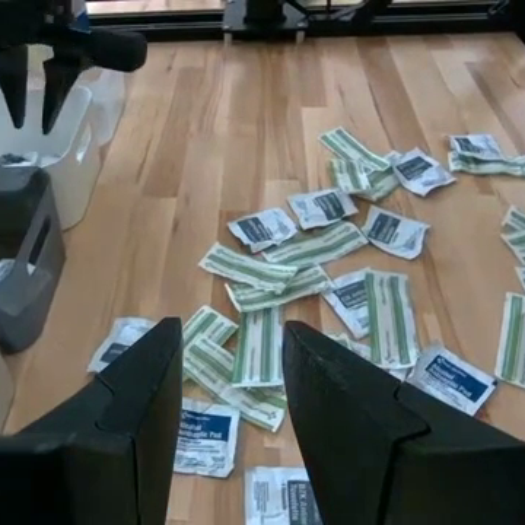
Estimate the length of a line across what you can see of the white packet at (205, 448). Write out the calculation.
Physical span: about 4.7 cm
Endpoints: (202, 474), (212, 402)
Span in the image = sqrt((212 - 202)^2 + (474 - 402)^2) = 73 px
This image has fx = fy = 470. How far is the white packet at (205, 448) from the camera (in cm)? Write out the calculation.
Distance from the camera = focal length * physical span / span in the image = 470 * 4.7 / 73 = 30.3 cm
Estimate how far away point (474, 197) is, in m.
0.45
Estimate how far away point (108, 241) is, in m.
0.44
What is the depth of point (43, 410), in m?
0.33
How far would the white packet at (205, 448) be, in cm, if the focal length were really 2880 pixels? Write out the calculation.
Distance from the camera = focal length * physical span / span in the image = 2880 * 4.7 / 73 = 185.4 cm
